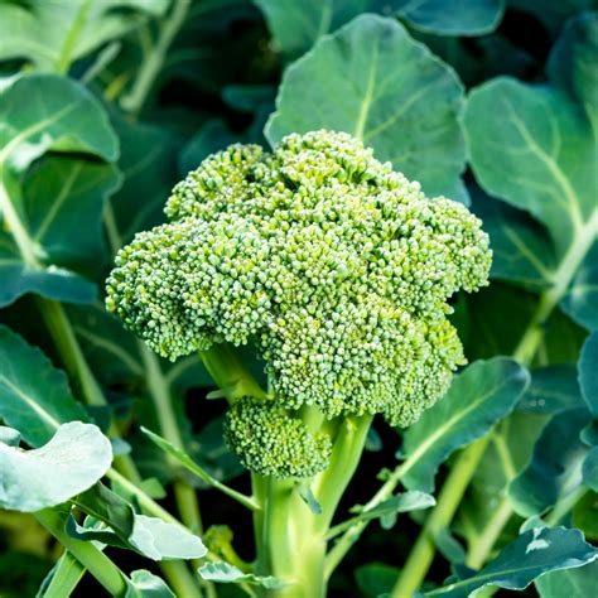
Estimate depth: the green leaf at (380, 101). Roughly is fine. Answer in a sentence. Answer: That's 60 centimeters.
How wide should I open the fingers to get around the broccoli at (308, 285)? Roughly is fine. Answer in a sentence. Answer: My estimate is 12 centimeters.
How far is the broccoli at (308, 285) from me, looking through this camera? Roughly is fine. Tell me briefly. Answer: 49 centimeters, roughly.
